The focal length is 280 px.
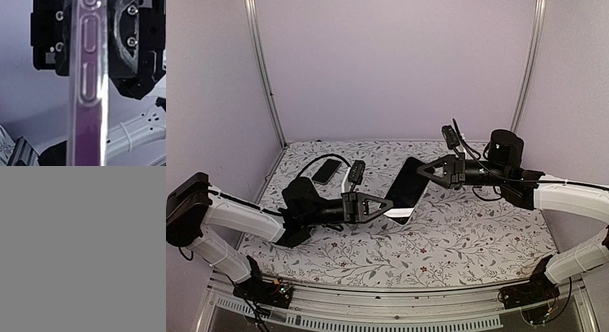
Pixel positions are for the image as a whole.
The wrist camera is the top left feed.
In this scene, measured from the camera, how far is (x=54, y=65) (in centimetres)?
22.1

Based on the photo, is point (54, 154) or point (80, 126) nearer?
point (80, 126)

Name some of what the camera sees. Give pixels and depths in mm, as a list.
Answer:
- phone case [88,156]: 72 mm

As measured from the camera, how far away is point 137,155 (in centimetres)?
76.3

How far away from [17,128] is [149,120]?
1.176 ft

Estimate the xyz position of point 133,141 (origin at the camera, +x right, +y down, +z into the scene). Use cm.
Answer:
(9.4, 10.8, 50.9)

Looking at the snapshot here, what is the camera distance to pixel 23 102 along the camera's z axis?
0.71 metres

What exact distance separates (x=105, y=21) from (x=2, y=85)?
644 mm

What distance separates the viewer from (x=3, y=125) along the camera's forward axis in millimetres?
714

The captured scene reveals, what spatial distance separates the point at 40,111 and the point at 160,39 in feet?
1.77

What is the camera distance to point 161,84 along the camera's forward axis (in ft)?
1.28

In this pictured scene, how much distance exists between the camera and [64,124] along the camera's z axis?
0.73 meters

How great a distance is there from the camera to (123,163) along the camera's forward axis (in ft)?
2.52

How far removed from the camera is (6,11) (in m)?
0.65

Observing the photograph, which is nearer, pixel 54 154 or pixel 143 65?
pixel 143 65

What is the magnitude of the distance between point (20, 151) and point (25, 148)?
34 millimetres

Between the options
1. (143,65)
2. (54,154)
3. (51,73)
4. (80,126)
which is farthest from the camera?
(51,73)

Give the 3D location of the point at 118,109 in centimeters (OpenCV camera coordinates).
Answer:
(9.1, 6.7, 71.5)
